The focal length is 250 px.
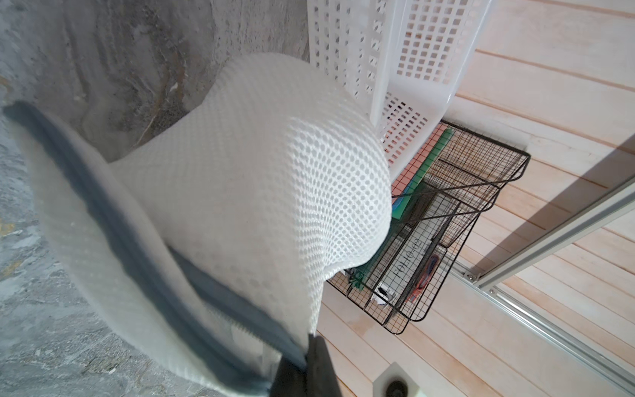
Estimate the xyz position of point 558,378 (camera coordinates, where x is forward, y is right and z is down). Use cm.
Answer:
(67.1, 61.0, 42.7)

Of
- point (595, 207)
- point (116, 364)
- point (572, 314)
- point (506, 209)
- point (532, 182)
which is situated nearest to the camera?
point (116, 364)

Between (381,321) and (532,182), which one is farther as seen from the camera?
(381,321)

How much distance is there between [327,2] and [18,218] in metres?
0.24

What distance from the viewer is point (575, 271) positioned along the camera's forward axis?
0.57 metres

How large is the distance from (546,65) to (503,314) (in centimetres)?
64.4

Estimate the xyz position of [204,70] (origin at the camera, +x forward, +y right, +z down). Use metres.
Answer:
(0.180, -0.082, -0.087)

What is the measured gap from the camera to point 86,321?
0.646 ft

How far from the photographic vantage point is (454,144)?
1.717 feet

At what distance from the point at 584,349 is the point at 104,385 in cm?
102.5

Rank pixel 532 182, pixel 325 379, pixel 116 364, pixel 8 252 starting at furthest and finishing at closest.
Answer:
pixel 532 182
pixel 116 364
pixel 8 252
pixel 325 379

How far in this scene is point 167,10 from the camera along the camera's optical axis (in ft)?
0.48

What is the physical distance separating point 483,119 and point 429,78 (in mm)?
151

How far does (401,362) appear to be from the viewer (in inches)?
27.67

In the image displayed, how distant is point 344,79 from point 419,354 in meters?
0.75

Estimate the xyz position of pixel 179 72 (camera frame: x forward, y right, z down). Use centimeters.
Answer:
(16.7, -9.3, -8.0)

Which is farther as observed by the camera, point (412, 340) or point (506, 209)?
point (412, 340)

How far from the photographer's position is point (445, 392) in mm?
668

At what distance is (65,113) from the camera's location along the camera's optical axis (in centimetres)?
13.0

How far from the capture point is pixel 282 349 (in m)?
0.07

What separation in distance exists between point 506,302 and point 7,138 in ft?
3.18

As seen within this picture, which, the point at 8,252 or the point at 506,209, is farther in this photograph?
the point at 506,209

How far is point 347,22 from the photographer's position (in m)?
0.18
